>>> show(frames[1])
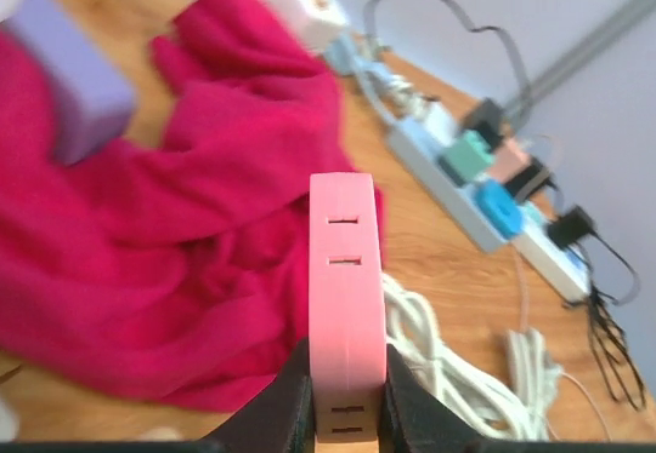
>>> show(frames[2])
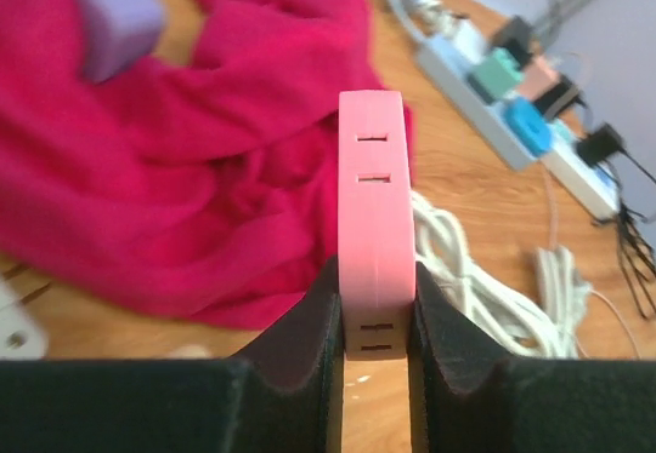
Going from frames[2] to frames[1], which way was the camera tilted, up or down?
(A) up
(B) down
A
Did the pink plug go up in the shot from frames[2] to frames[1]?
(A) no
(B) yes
A
